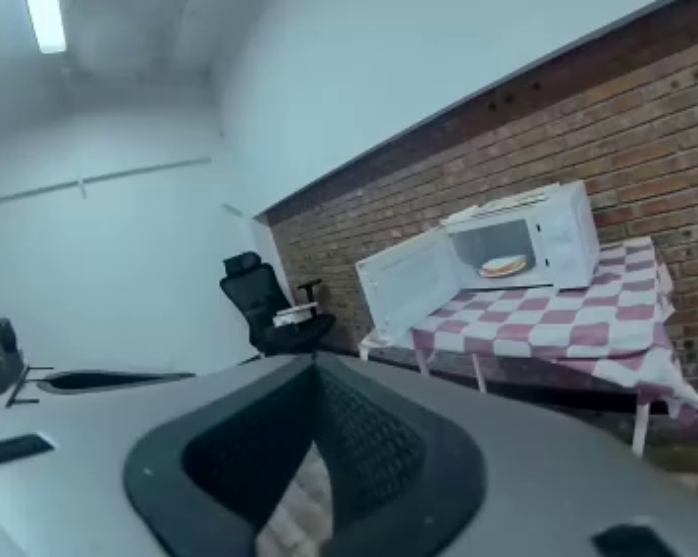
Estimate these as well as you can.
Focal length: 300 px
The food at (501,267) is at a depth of 910mm.
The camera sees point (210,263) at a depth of 2629mm.
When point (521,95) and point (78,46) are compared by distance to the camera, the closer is point (521,95).
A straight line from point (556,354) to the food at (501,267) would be 365mm long.
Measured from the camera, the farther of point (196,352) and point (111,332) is point (196,352).
